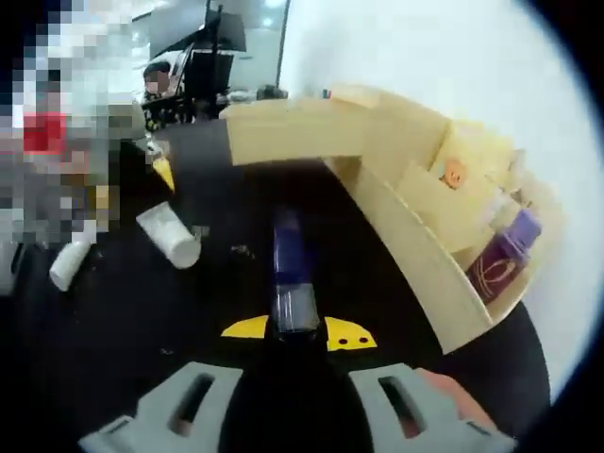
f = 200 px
Prompt: If you measured from the camera, would the surface at (268, 86) or the surface at (226, 194) be closer?
Response: Should be the surface at (226, 194).

Prompt: Find the real distance, not the image one, between the surface at (282, 176) and the surface at (258, 240). Round it.
Response: Approximately 14 centimeters.

Prompt: Need the farther of the surface at (282, 176) and the surface at (162, 156) from the camera.
Response: The surface at (282, 176) is more distant.

Prompt: How far is the surface at (258, 240) from me, looking through this camera? Round it.
Response: I'd say 18 centimeters.

Prompt: Depth estimate for the surface at (394, 207), please. Round it.
Response: 17 centimeters or so.

Prompt: So how far away from us is the surface at (320, 55) in this picture? Round it.
Response: I'd estimate 77 centimeters.

